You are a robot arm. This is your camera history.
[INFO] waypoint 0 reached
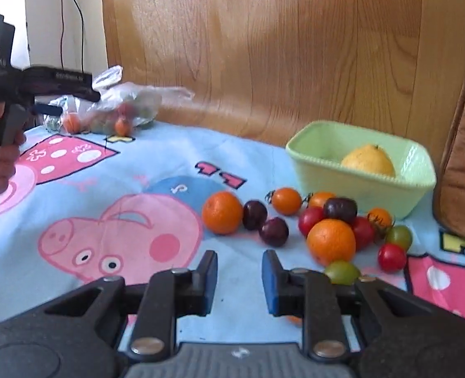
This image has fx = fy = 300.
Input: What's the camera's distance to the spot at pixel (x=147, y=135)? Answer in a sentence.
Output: The distance from the camera to the spot at pixel (x=147, y=135) is 50.8cm.
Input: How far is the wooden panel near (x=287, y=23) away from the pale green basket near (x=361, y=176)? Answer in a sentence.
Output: A straight line from the wooden panel near (x=287, y=23) to the pale green basket near (x=361, y=176) would be 27.2cm long.
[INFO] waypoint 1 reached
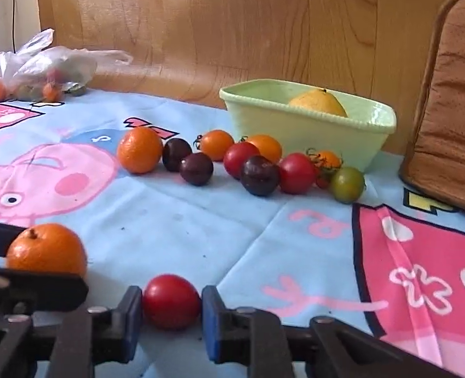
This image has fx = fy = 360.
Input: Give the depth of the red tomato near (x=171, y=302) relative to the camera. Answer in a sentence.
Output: From the look of it, the red tomato near (x=171, y=302) is 13.2cm from the camera.
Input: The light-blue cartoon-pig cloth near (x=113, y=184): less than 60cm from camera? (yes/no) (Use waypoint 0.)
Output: yes
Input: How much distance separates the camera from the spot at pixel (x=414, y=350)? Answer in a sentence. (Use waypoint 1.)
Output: The estimated depth of the spot at pixel (x=414, y=350) from the camera is 14.3cm.
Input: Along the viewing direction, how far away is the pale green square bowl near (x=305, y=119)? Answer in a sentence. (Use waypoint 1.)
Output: Measured from the camera, the pale green square bowl near (x=305, y=119) is 30.0cm away.
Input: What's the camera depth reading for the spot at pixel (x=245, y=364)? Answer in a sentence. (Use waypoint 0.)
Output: In camera coordinates, the spot at pixel (x=245, y=364) has a depth of 5.2cm.
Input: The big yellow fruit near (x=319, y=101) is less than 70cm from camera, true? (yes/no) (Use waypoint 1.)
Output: yes
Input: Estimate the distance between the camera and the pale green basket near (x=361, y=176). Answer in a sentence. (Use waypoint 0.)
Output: Seen from the camera, the pale green basket near (x=361, y=176) lies at a depth of 28.0cm.
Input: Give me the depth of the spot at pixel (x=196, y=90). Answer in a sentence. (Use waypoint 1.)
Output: From the look of it, the spot at pixel (x=196, y=90) is 53.2cm from the camera.
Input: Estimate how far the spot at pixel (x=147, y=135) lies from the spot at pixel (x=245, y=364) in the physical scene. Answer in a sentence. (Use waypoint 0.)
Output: The distance of the spot at pixel (x=245, y=364) from the spot at pixel (x=147, y=135) is about 49.6cm.
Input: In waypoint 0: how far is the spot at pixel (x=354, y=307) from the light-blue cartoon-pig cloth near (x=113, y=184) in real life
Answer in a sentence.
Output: The straight-line distance between the light-blue cartoon-pig cloth near (x=113, y=184) and the spot at pixel (x=354, y=307) is 33.5cm.
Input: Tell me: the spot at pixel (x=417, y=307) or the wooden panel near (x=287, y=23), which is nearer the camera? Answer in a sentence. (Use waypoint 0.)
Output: Of the wooden panel near (x=287, y=23) and the spot at pixel (x=417, y=307), the one nearer the lens is the spot at pixel (x=417, y=307).
